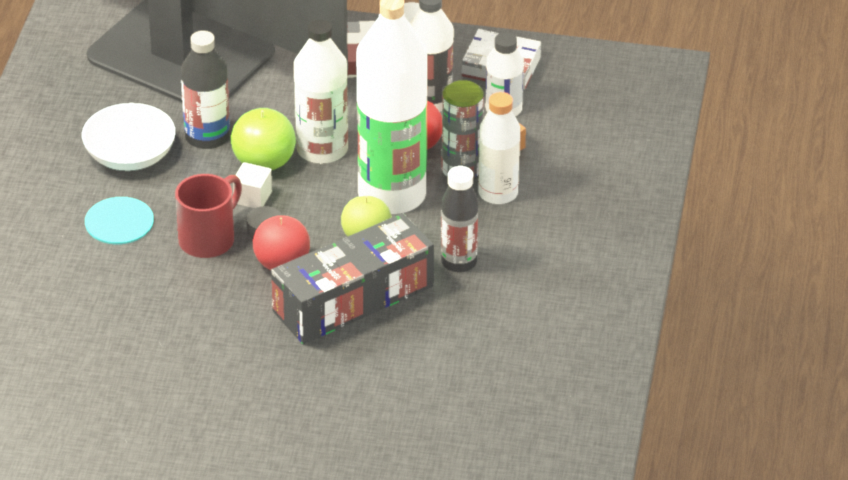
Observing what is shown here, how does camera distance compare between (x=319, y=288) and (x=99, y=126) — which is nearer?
(x=319, y=288)

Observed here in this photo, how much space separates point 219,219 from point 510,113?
395mm

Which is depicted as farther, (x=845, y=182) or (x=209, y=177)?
(x=845, y=182)

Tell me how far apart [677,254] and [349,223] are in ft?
4.566

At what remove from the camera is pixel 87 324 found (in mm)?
3894

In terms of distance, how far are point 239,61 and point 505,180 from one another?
0.455 metres

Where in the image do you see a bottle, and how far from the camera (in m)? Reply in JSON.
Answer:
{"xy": [321, 97], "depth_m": 4.052}

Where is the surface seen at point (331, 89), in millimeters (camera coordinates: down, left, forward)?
(-195, 120, 4047)

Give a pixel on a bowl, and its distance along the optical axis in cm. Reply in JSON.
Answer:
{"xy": [128, 136], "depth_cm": 415.9}

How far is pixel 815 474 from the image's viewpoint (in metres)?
4.884

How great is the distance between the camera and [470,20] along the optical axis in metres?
5.736

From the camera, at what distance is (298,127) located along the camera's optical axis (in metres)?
4.109

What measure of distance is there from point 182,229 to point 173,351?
188 mm

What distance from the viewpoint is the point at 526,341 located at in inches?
152.60

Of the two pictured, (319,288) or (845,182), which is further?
(845,182)

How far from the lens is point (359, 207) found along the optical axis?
3.973 metres

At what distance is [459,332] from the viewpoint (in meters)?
3.887

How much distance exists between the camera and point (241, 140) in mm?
4070

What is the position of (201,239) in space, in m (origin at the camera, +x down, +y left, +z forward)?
(-0.001, 0.282, 3.966)
